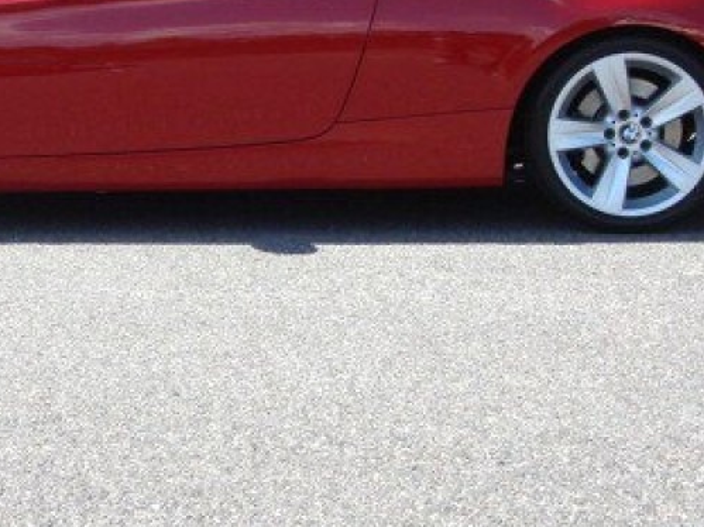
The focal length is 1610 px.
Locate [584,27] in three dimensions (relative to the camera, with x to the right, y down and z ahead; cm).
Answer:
(84, -85, 580)

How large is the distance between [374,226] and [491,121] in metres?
0.66

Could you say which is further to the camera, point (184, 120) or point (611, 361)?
point (184, 120)

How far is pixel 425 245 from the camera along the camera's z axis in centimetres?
584

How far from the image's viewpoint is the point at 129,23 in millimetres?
5846

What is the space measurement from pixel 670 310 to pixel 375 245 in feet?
4.40

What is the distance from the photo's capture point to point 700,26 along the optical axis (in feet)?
19.0

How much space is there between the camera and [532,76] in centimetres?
591

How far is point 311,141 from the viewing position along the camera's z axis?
5.91m

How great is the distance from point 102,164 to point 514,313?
1.89m

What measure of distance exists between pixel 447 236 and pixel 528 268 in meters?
0.63

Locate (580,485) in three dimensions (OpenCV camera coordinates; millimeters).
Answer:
(476, 464, 3398)

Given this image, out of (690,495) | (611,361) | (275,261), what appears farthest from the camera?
(275,261)

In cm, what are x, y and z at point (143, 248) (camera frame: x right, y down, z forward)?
(-76, -5, 586)

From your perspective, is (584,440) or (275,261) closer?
(584,440)

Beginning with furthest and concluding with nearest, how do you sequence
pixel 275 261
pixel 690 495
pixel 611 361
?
pixel 275 261, pixel 611 361, pixel 690 495

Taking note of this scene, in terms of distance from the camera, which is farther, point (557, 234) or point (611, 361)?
point (557, 234)

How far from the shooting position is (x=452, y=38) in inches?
229

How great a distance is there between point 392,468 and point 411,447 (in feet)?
0.47

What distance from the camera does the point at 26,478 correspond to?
346 centimetres

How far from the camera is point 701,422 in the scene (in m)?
3.79

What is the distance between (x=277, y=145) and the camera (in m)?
5.91

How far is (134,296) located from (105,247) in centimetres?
84
